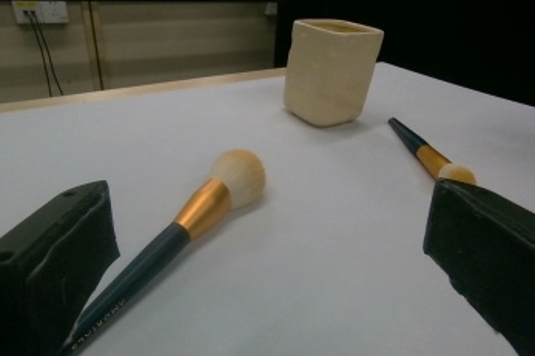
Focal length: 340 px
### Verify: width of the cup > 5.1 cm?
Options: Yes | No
Yes

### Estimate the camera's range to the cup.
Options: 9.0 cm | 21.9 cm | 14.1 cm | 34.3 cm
34.3 cm

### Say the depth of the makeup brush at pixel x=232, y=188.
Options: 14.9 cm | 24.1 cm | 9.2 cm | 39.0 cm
24.1 cm

